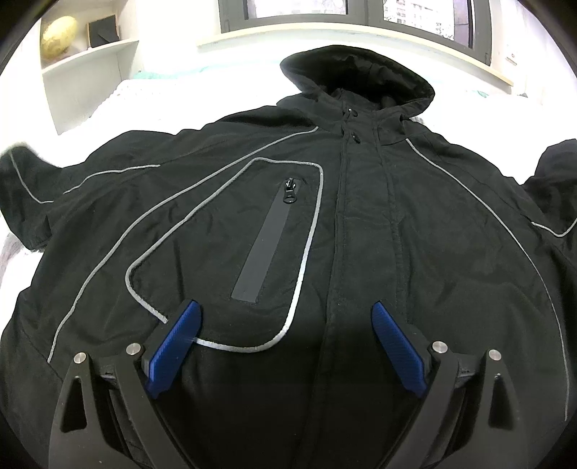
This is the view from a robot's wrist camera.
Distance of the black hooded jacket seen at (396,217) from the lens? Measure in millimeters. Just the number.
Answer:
140
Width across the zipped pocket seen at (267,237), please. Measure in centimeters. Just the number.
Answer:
1.4
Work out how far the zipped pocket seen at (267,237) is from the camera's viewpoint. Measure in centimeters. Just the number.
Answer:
13.6
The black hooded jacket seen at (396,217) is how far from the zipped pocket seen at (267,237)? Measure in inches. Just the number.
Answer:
3.5
